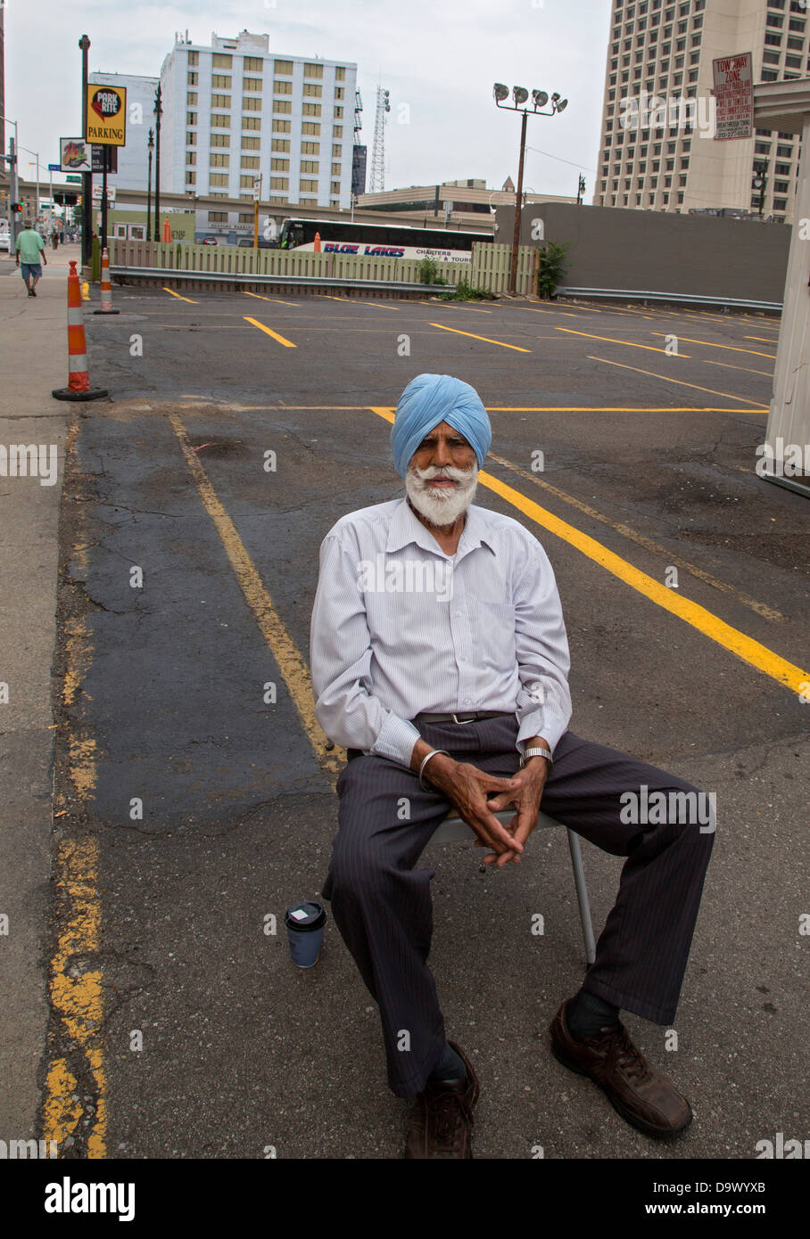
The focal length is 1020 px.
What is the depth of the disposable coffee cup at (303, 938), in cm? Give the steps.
Endpoints: (305, 900), (305, 968)
True size: about 18.1 cm
Apparent size = 968 - 900 = 68 px
Distance = focal length * true size / apparent size = 1020 * 18.1 / 68 = 271.5 cm
